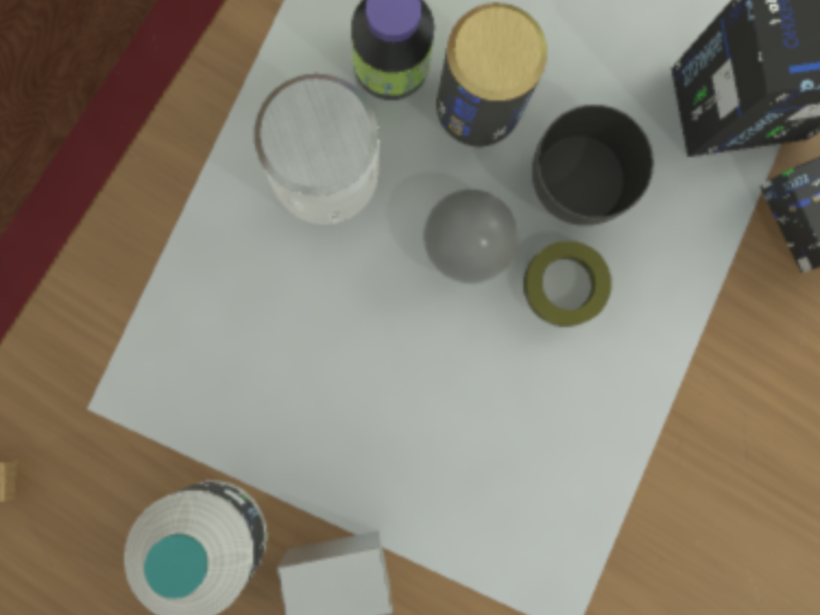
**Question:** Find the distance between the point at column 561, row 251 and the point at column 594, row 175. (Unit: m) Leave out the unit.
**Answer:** 0.06

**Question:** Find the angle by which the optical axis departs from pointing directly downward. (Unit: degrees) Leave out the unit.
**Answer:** 4

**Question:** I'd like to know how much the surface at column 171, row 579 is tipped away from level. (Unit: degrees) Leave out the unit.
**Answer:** 0

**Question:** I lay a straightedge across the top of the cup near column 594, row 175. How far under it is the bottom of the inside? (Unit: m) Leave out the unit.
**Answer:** 0.06

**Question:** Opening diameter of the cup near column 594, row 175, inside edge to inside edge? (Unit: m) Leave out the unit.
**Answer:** 0.06

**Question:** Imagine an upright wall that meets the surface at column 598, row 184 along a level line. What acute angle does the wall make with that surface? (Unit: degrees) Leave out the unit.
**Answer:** 90

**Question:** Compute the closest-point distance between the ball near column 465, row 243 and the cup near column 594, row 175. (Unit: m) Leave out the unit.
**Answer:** 0.02

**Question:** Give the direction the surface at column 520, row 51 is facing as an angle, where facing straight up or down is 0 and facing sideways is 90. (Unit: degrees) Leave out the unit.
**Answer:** 0

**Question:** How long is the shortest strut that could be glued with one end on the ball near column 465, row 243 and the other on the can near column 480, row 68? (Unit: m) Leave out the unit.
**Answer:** 0.03

